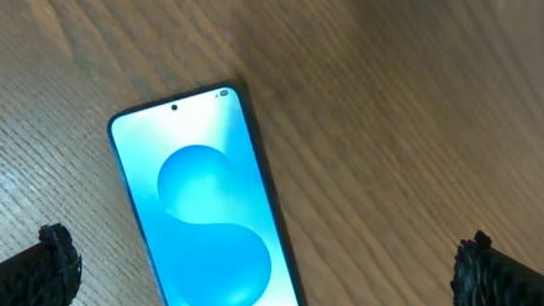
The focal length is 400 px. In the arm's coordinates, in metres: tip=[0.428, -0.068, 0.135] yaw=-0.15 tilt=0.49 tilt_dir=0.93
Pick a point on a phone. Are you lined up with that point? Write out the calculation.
Phone: at (193, 167)
Where the gripper would land: (205, 177)
Gap right in the picture ~ -0.006 m
Gap up in the picture ~ 0.007 m
Picture right, in the arm's axes = (cos(yaw), sin(yaw)) = (cos(-0.15), sin(-0.15)) = (0.989, -0.149)
Picture up, in the arm's axes = (-sin(yaw), cos(yaw)) = (0.149, 0.989)
Move = gap right * picture right + gap up * picture up = -0.006 * (0.989, -0.149) + 0.007 * (0.149, 0.989) = (-0.005, 0.008) m
Goal = tip + move = (0.428, -0.068) + (-0.005, 0.008) = (0.423, -0.060) m
Length of the move = sqrt((-0.005)**2 + 0.008**2) = 0.009 m
Lined up (within 0.02 m)? 0.009 < 0.02, so yes
